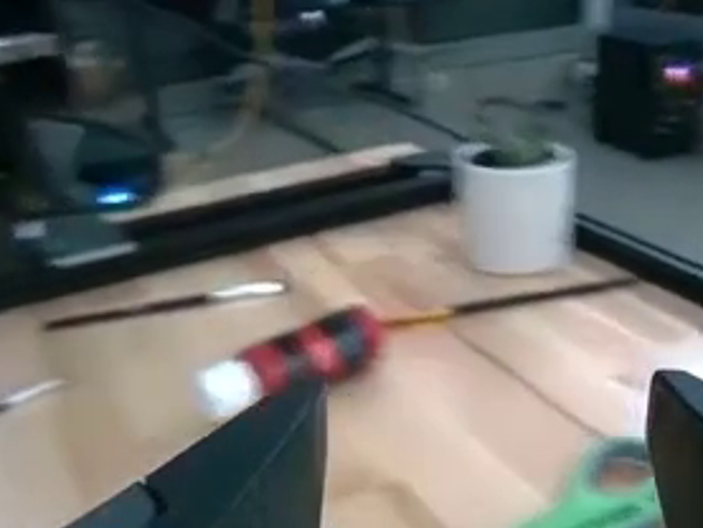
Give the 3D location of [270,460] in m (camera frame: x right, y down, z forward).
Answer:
(-0.008, 0.019, 0.080)

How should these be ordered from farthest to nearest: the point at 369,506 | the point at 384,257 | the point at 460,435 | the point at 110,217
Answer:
1. the point at 110,217
2. the point at 384,257
3. the point at 460,435
4. the point at 369,506

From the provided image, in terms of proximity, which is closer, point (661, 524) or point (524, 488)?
point (661, 524)

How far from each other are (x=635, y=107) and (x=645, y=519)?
11.205 feet

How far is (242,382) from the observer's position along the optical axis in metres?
0.410

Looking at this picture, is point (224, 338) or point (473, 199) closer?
point (224, 338)

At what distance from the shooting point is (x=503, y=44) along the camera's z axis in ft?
17.807

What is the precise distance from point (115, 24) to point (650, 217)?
10.442 feet

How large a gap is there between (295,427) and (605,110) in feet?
12.393

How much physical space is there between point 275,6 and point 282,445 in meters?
4.619

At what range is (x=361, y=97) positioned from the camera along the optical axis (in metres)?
4.734

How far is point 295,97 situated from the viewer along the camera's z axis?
16.097ft

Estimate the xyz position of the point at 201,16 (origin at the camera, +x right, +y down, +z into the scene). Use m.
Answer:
(-0.852, -1.429, 4.890)

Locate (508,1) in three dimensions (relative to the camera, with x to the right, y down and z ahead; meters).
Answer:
(1.054, -1.745, 5.437)

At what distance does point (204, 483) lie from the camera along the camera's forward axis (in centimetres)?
7.5

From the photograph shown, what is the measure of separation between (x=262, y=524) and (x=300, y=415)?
0.017 meters

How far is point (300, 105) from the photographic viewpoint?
4698 millimetres

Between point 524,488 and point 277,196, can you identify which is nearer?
point 524,488

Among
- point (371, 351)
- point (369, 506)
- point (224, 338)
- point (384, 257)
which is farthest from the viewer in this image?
point (384, 257)

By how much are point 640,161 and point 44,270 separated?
10.648ft

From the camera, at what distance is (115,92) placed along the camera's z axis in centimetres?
481.9

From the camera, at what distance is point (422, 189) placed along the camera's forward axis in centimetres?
68.0

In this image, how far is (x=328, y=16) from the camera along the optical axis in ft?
16.136
